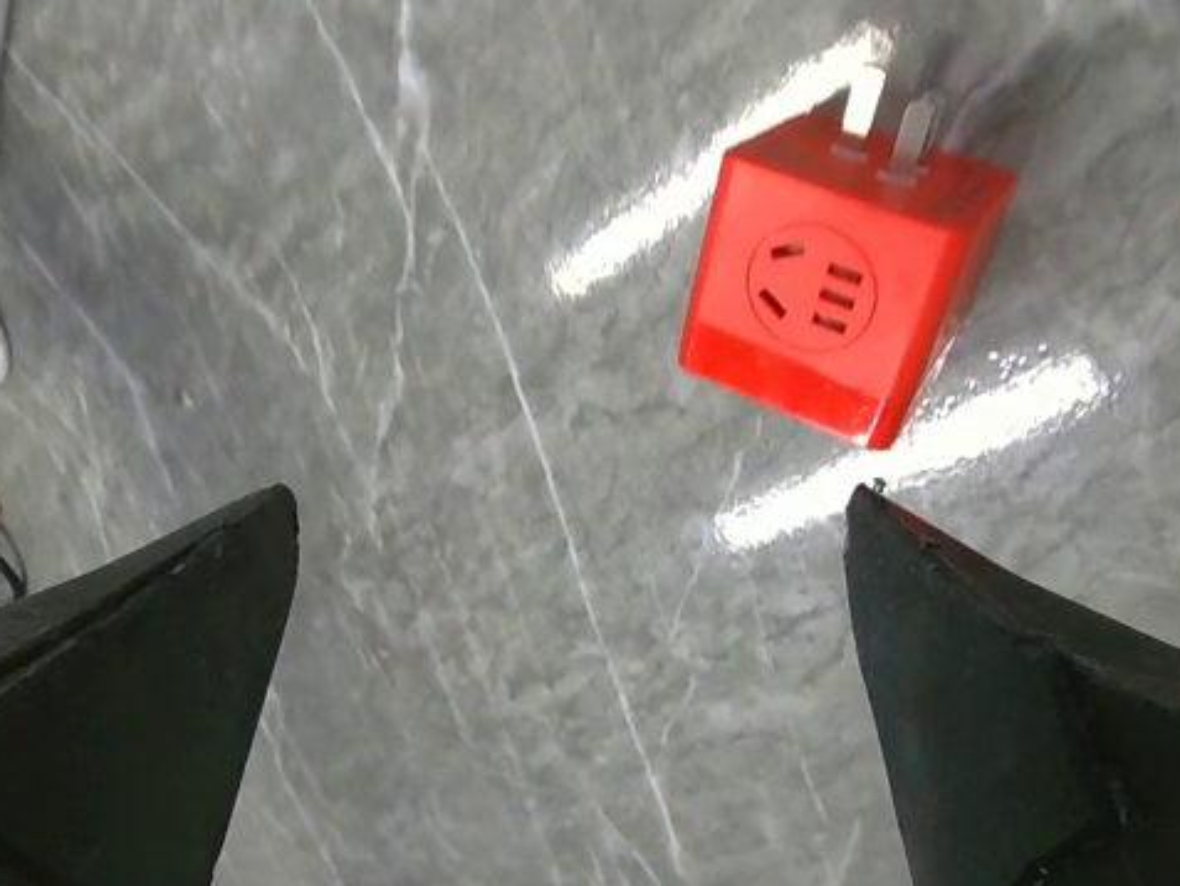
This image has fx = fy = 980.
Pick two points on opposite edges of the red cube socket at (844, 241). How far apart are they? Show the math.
True span ≈ 7.4 cm
Opposite edges: (784, 409), (883, 134)
Span in the image = √((883 - 784)² + (409 - 134)²) = 292 px
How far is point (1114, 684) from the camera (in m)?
0.076
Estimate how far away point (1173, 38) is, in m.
0.219
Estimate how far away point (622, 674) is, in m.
0.399
